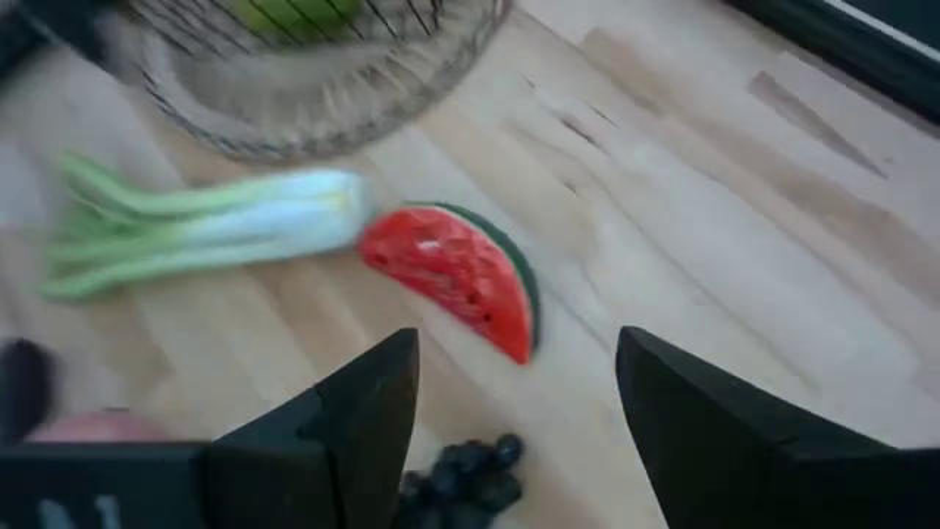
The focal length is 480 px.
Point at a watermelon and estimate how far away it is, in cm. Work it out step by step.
Pixel: (457, 279)
Edges: (384, 214), (539, 316)
Size in the image = sqrt((539 - 384)^2 + (316 - 214)^2) = 186 px
Real size ≈ 12.4 cm
Depth = focal length * real size / size in the image = 480 * 12.4 / 186 = 32.0 cm
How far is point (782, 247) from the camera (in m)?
0.297
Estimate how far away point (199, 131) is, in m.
0.423
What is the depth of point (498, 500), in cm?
25.4
